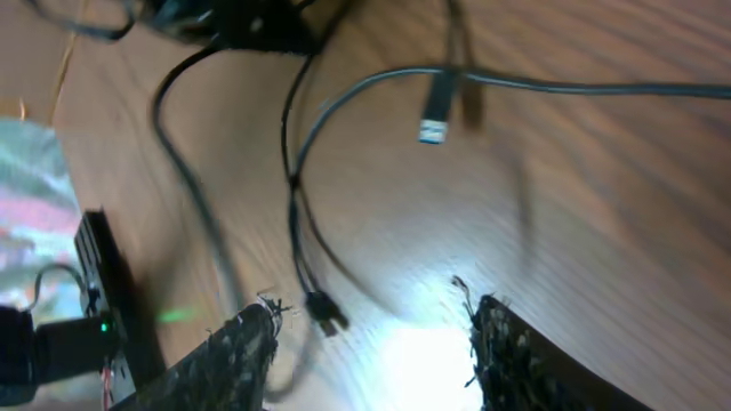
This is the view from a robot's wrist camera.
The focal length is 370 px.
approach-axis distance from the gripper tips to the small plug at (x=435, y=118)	15.2 cm
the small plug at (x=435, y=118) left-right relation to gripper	right
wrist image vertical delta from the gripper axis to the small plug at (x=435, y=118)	2.6 cm up
